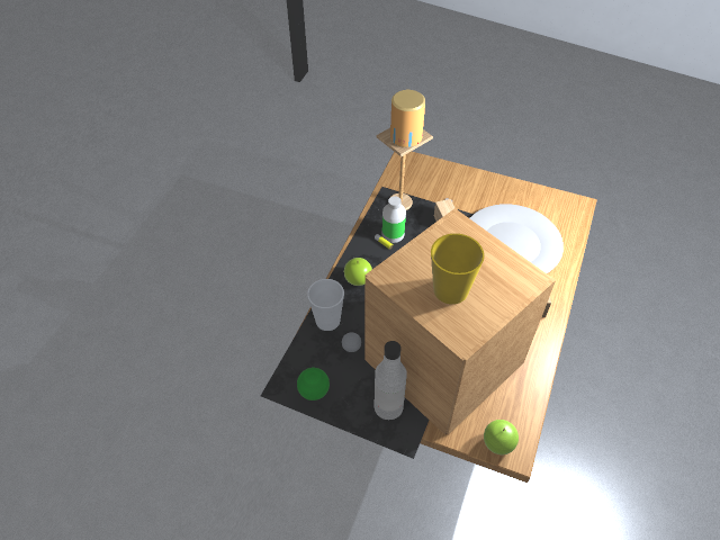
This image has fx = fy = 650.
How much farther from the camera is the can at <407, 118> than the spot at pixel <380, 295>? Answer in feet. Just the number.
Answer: 0.8
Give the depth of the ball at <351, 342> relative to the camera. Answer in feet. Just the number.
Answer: 4.5
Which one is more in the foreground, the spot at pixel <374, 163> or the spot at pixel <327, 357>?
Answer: spot at pixel <327, 357>
